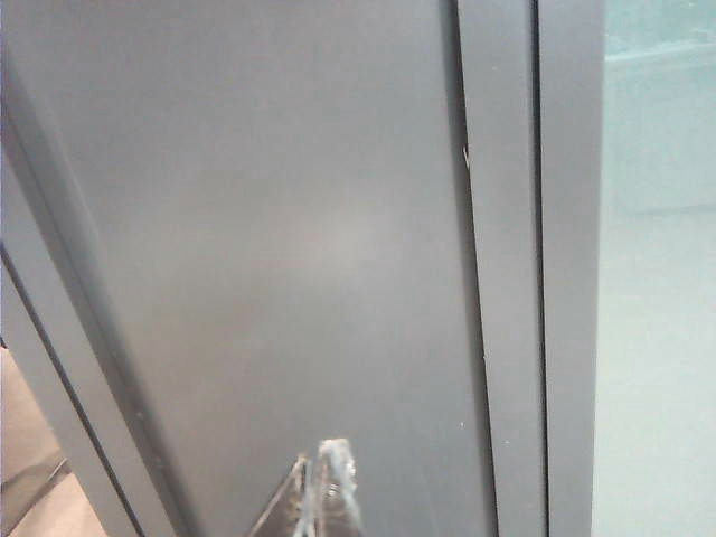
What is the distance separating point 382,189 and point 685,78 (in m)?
0.221

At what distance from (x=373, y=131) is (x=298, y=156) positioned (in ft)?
0.125

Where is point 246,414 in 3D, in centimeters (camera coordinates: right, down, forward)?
(-7.3, 9.1, 31.4)

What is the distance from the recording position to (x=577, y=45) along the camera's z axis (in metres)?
0.210

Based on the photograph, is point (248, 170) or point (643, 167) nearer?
point (248, 170)

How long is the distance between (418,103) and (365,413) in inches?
7.14

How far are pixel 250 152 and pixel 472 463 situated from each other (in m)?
0.228

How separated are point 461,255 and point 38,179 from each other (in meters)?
0.216

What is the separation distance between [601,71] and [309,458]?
0.269 meters

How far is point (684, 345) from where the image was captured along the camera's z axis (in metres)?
0.400

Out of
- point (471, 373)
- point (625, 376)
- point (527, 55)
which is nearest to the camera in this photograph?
point (527, 55)

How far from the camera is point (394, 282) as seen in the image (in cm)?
27.0

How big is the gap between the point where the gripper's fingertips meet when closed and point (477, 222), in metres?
0.174

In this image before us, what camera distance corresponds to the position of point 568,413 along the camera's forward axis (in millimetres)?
290

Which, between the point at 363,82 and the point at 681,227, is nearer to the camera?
the point at 363,82

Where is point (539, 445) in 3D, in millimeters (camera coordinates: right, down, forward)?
(104, 106, 302)

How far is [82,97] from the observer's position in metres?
0.240

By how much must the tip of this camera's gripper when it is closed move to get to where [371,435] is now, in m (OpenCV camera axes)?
(0.014, 0.067, 0.219)

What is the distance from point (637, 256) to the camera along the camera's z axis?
14.68 inches

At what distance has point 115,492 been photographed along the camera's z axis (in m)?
0.340

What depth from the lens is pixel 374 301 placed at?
0.275 metres

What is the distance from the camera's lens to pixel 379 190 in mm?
250

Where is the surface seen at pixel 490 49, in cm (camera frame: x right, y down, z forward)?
(5.3, -9.1, 21.4)

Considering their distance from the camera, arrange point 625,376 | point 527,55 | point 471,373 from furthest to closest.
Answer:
point 625,376, point 471,373, point 527,55

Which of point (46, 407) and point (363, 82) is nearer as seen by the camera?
point (363, 82)

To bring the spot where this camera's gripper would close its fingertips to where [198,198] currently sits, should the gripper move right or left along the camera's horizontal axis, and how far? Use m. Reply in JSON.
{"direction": "left", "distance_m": 0.075}

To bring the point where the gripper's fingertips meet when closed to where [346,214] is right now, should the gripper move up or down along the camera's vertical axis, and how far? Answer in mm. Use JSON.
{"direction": "up", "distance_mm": 64}
